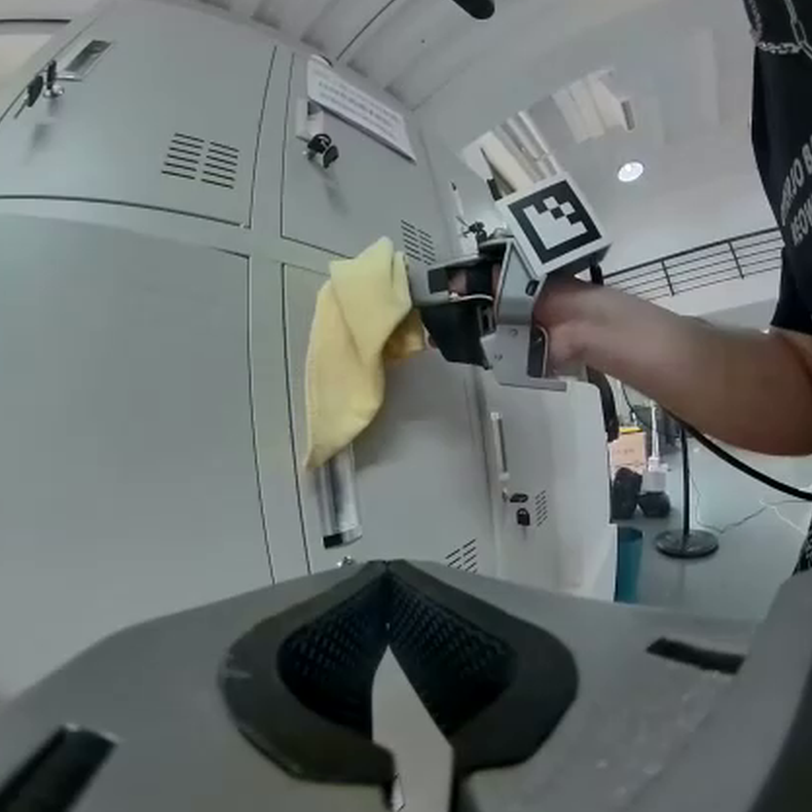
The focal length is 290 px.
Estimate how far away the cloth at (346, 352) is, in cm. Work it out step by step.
Physical size ≈ 8.9 cm
Edges: (308, 352), (410, 354)
Apparent size = √((410 - 308)² + (354 - 352)²) = 102 px
Depth = focal length · physical size / apparent size = 290 · 8.9 / 102 = 25.3 cm
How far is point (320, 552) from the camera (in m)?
0.232
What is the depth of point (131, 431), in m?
0.152
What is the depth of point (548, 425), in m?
0.622
